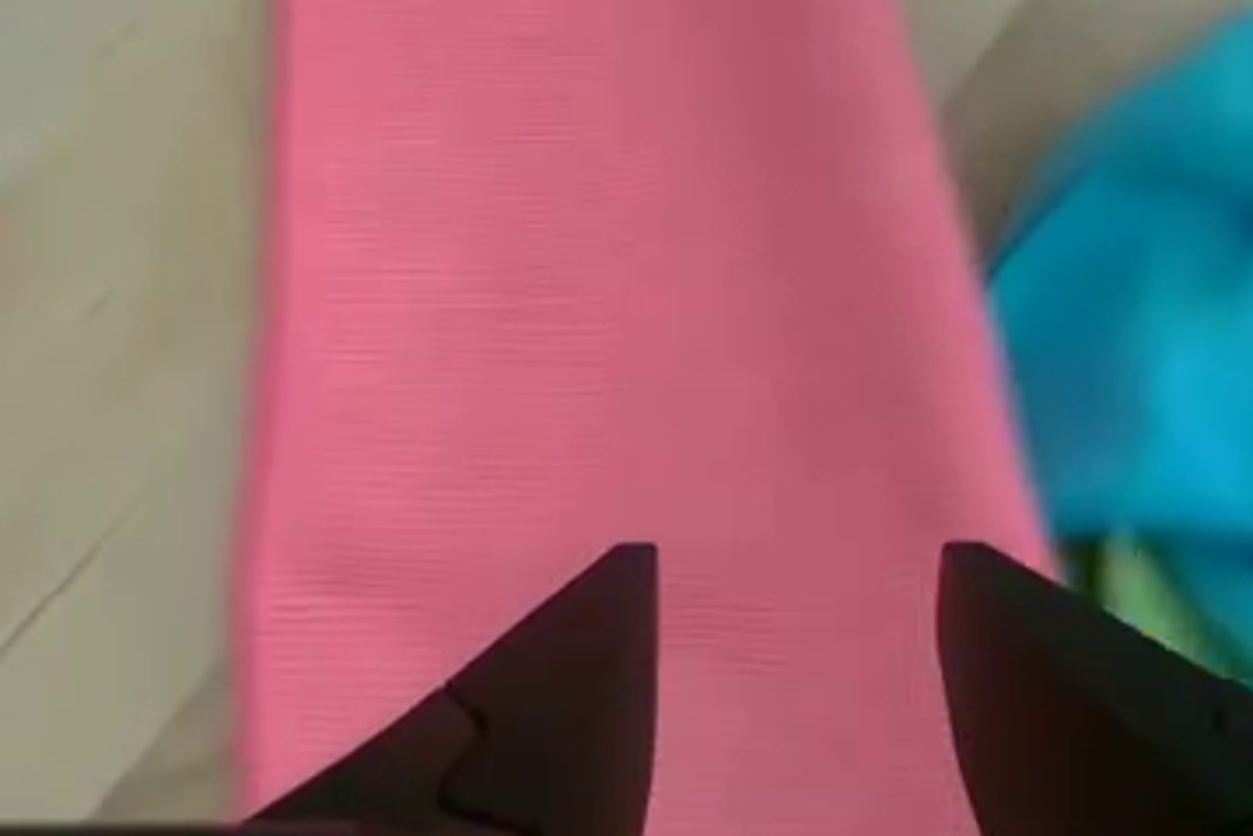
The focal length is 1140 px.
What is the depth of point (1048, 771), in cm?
8.1
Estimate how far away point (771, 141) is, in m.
0.230
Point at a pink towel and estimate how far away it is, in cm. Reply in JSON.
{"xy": [579, 246], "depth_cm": 22.4}
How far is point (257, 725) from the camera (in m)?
0.190
